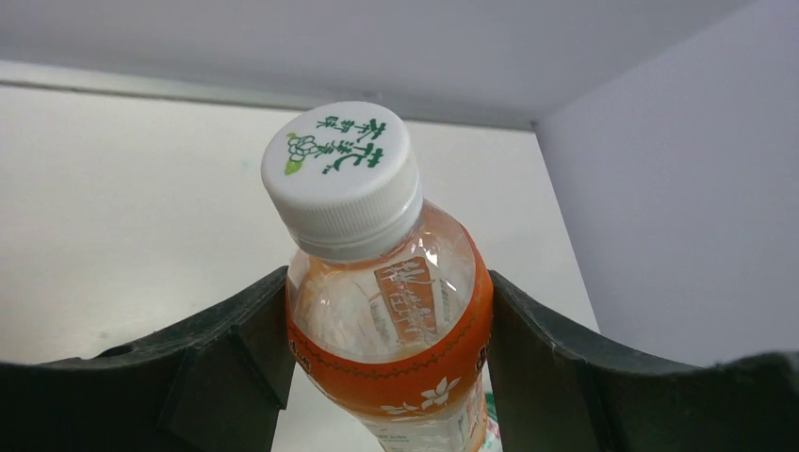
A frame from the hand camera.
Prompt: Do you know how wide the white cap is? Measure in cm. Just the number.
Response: 3.3

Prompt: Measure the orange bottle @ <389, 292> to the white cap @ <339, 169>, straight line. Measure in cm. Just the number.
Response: 3.5

